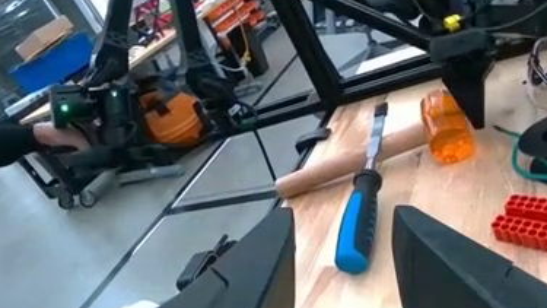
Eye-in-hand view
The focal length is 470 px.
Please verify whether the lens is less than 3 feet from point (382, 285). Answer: yes
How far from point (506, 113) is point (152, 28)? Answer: It's about 11.8 feet.
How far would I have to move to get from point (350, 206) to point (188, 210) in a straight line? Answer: Around 7.8 feet.
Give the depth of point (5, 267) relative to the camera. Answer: Depth: 11.2 feet.
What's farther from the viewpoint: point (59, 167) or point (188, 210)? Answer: The farther one is point (59, 167).
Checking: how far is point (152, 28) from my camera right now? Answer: Depth: 12.4 feet.
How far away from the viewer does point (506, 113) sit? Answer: 1.8 feet, roughly.
